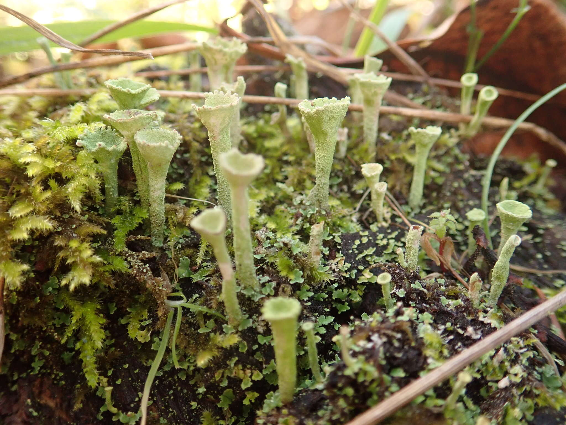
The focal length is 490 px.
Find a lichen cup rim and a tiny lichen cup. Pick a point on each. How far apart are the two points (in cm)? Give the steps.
Lichen cup rim: at (280, 309), depth: about 5.4 cm
Tiny lichen cup: at (240, 209), depth: about 5.9 cm
Offset in the image plane: about 1.2 cm
Depth offset = 5.9 - 5.4 = 0.5 cm
Straight-line distance = sqrt(offset in the image plane^2 + depth offset^2) = sqrt(1.2^2 + 0.5^2) = 1.3 cm
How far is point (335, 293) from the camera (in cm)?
7.2
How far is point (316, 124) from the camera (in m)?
0.07
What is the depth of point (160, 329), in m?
0.07
